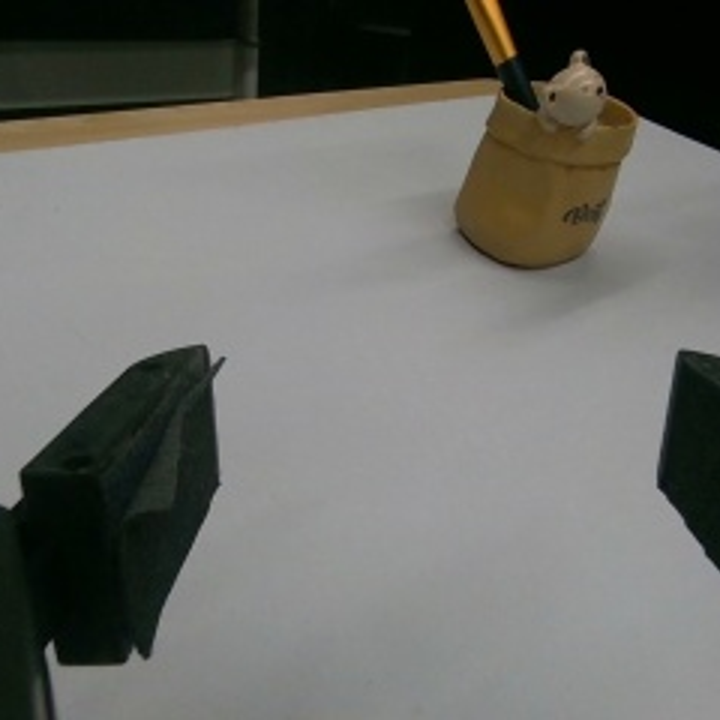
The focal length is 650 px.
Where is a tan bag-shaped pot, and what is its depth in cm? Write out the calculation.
Position in the image: (532, 202)
Edge pixels: (478, 150), (610, 200)
Span in pixels = √((610 - 478)² + (200 - 150)²) = 141 px
Physical span ≈ 7.5 cm
Depth = focal length × physical span / span in pixels = 650 × 7.5 / 141 = 34.6 cm
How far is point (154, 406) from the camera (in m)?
0.078
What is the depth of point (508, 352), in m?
0.293
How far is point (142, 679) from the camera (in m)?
0.160
